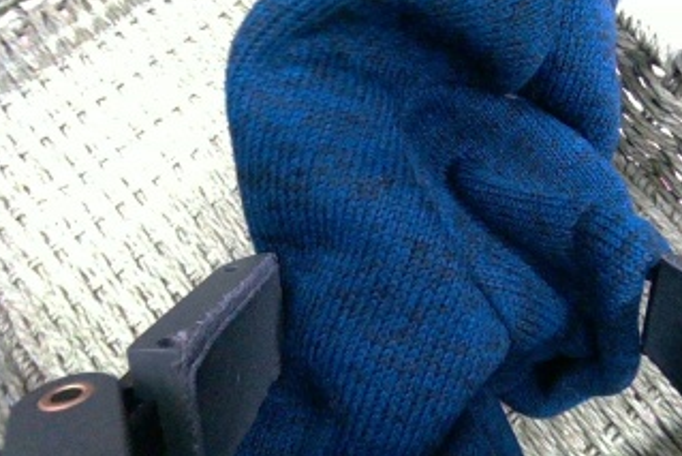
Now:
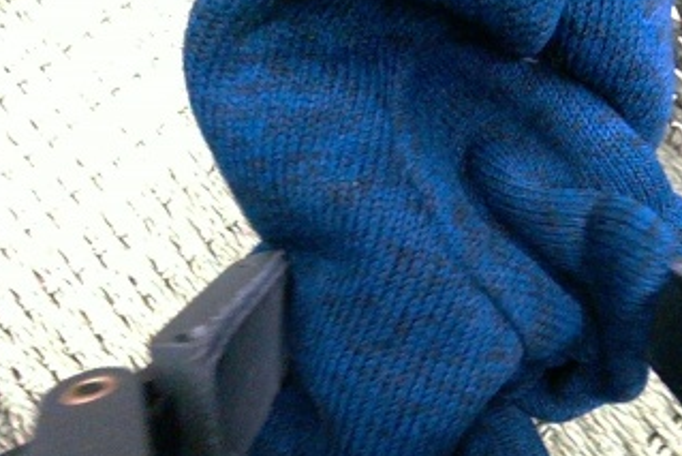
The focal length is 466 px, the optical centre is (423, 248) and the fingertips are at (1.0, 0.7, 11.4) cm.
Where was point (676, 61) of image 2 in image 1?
[622, 105]
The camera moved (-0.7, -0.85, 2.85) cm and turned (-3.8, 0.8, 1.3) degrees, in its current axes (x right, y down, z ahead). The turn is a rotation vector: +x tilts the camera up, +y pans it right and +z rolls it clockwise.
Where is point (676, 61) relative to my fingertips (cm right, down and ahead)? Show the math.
In image 1: (622, 105)
Lens distortion: small
Corrected for the turn = (622, 105) rotated by (3.8, -0.8, -1.3) degrees = (615, 67)
Disparity in x = 615 − 676 = -61 px
Pixels from centre = 615 − 423 = 192 px
Depth = (focal length × move right − pixels from centre × move ahead) / disparity = (466 × (-0.7) − 192 × 2.85) / (-61) = (-326.2 − 547.2) / (-61) = -873.4 / (-61) = 14.3 cm
Right of the camera = (x − centre x) × depth / focal length = (676 − 423) × 14.3 / 466 = 7.8 cm
Down from the camera = (y − centre y) × depth / focal length = (61 − 248) × 14.3 / 466 = -5.7 cm
From the fingertips = (right, down, depth) − fingertips = (7.8, -5.7, 14.3) − (1.0, 0.7, 11.4) = (6.8, -6.4, 2.9) cm
If I closed now, would that point be between the fingertips? no
